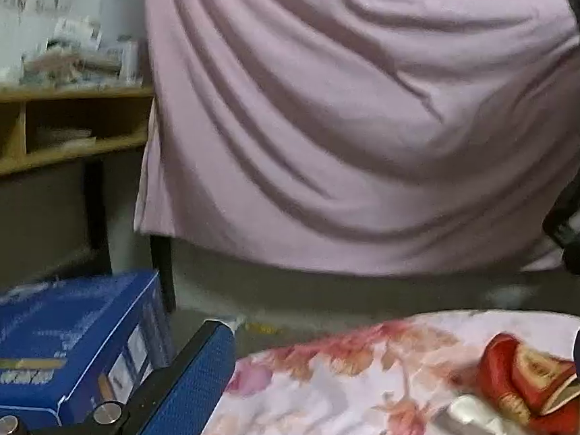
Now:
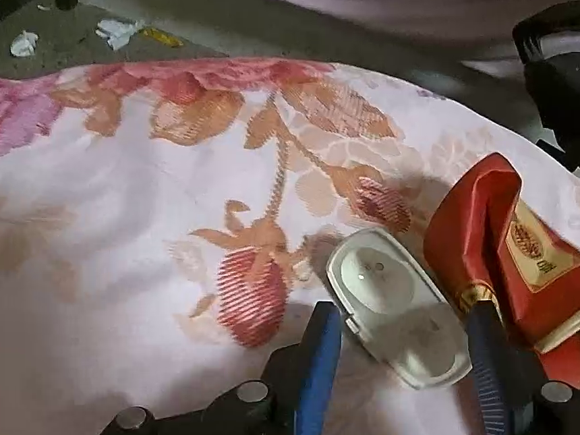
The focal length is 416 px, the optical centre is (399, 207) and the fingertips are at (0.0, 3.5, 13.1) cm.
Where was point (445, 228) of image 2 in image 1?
[483, 377]
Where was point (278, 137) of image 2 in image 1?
[398, 361]
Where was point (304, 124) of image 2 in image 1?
[409, 351]
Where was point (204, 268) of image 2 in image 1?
[380, 420]
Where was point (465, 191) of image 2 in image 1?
[487, 357]
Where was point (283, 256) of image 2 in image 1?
[418, 410]
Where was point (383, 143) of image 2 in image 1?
[454, 348]
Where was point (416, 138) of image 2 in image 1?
[471, 339]
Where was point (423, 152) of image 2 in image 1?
[477, 345]
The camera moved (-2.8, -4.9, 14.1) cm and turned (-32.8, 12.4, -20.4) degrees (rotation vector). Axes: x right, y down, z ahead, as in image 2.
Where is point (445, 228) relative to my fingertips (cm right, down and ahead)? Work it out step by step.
Match in image 1: (483, 377)
Lens distortion: too large to triangulate
Estimated depth: about 14.0 cm
Right of the camera = (x - centre x) * depth / focal length = (445 - 399) * 14.0 / 416 = 1.5 cm
Down from the camera = (y - centre y) * depth / focal length = (228 - 207) * 14.0 / 416 = 0.7 cm
Offset = (right, down, depth) - fingertips = (1.5, 0.7, 14.0) - (0.0, 3.5, 13.1) = (1.5, -2.8, 0.9) cm
Between the fingers? no
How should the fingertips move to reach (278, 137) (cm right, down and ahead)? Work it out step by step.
Match in image 1: (398, 361)
Lens distortion: too large to triangulate
Estimated depth: about 15.5 cm
Right of the camera: about -4.7 cm
Down from the camera: about -2.7 cm
Offset = (right, down, depth) - fingertips = (-4.7, -2.7, 15.5) - (0.0, 3.5, 13.1) = (-4.7, -6.2, 2.4) cm
Between the fingers? no
